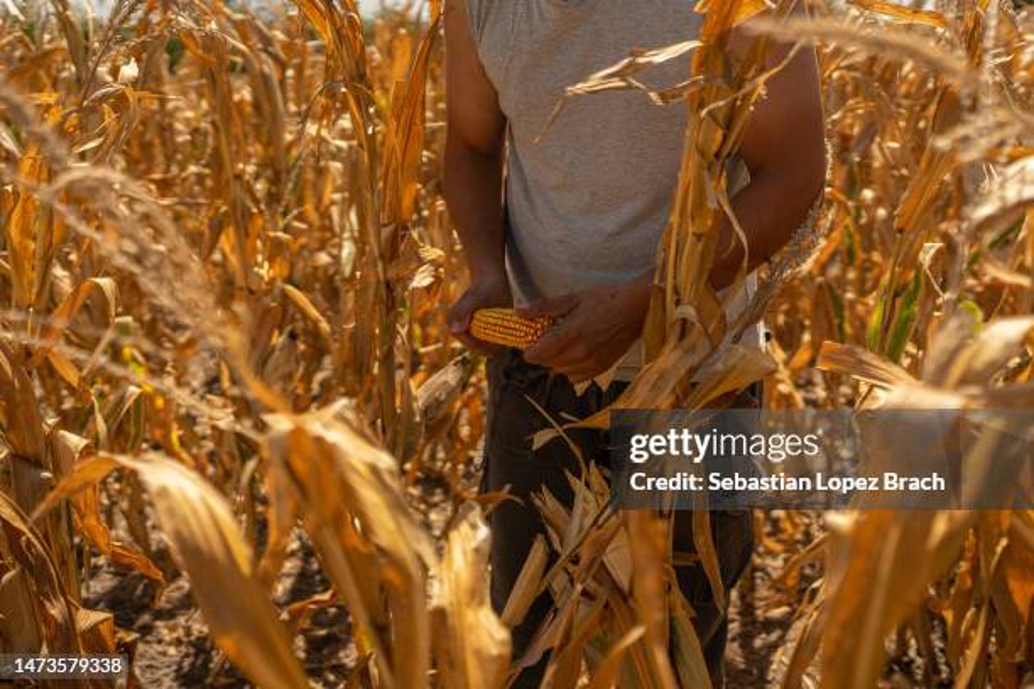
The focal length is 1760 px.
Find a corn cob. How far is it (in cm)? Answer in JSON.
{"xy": [507, 328], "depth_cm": 247.9}
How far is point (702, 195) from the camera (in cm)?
207.0
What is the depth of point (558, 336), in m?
2.359
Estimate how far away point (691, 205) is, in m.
2.077
